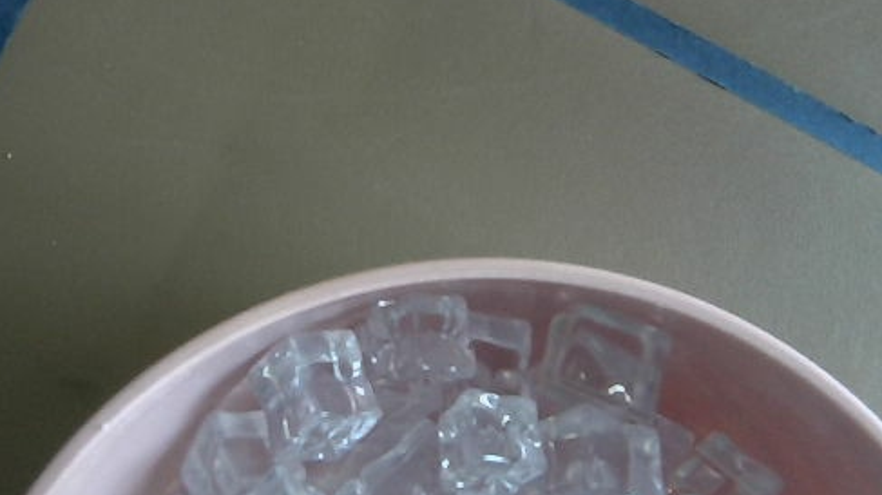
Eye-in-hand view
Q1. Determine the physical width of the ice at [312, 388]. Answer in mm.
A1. ~25mm

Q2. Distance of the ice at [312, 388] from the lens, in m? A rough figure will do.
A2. ~0.19m

